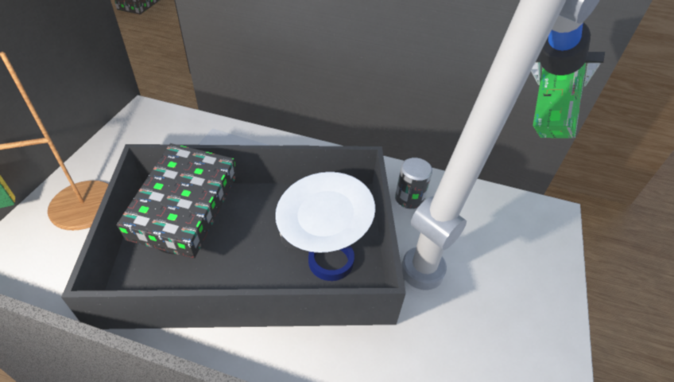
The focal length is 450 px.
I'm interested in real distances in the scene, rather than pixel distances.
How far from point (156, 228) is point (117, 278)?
0.557 ft

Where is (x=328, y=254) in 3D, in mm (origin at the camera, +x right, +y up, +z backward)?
(-19, -141, -1013)

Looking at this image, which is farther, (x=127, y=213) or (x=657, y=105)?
(x=657, y=105)

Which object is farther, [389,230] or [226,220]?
[226,220]

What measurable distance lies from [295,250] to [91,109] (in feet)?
2.271

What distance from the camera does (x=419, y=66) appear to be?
54.04 inches

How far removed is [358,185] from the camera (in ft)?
3.307

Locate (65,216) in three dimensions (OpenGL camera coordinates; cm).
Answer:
(-61.8, -5.7, -103.6)

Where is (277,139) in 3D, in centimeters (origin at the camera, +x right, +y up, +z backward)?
(-16.6, 14.4, -127.5)

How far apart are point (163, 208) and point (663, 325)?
1935 millimetres

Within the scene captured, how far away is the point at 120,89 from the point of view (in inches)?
51.34

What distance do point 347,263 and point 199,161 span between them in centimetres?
38.6

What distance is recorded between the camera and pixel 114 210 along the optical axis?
967mm

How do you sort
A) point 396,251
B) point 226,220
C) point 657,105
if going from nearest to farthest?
point 396,251 → point 226,220 → point 657,105

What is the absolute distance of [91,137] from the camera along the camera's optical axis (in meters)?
1.243

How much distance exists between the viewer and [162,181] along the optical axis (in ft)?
3.096

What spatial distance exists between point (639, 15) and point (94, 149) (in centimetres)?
141.7

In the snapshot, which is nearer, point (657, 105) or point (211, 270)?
point (211, 270)

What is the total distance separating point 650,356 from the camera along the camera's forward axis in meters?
1.714

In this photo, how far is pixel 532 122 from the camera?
1.388 m

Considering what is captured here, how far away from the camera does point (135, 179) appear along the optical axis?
3.565ft

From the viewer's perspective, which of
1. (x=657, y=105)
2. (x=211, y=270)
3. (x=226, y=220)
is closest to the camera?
(x=211, y=270)

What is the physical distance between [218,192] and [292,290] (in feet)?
0.916
